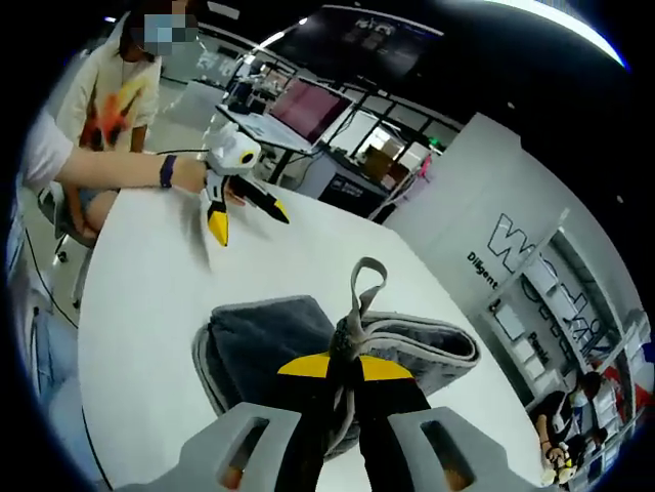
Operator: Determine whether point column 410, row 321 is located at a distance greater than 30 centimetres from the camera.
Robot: no
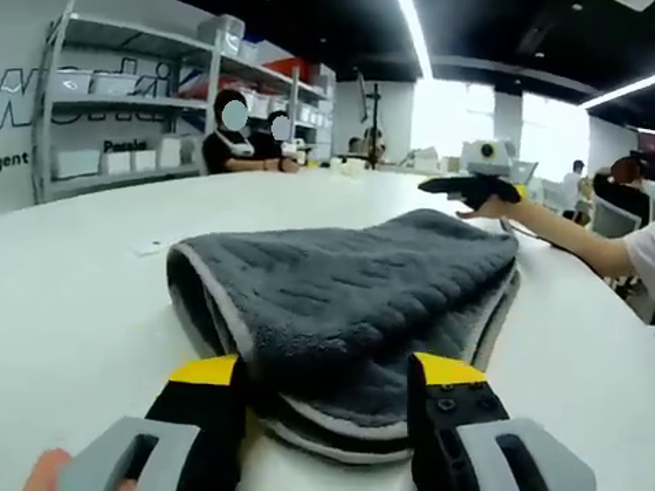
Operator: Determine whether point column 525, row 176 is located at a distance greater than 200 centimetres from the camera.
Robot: no
